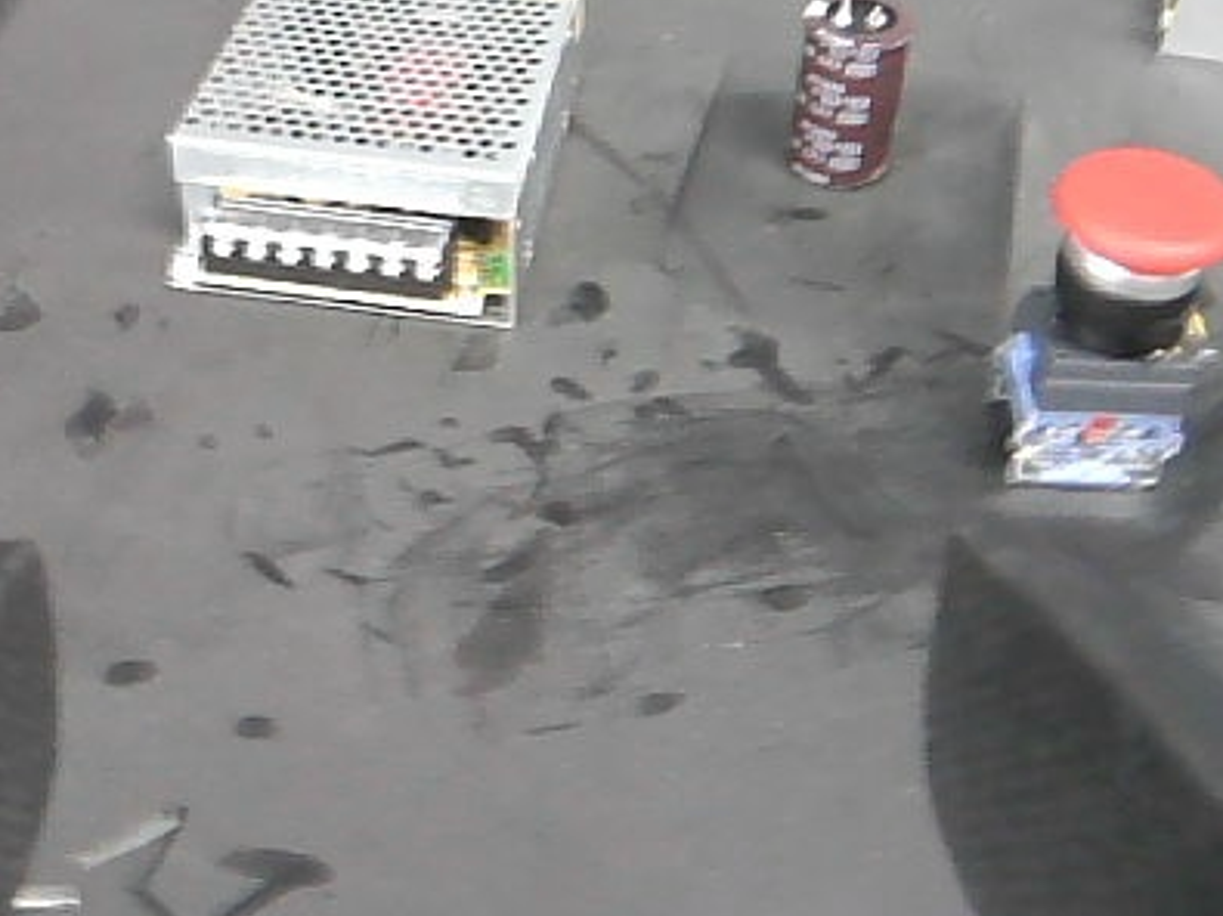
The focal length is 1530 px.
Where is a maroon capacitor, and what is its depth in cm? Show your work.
Pixel: (849, 75)
Edge pixels: (799, 85), (900, 96)
Apparent size = sqrt((900 - 799)^2 + (96 - 85)^2) = 102 px
Actual size ≈ 2.9 cm
Distance from the camera = focal length * actual size / apparent size = 1530 * 2.9 / 102 = 43.5 cm
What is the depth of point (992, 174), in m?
0.460
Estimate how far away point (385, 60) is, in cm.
44.2
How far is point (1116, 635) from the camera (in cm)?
10.0
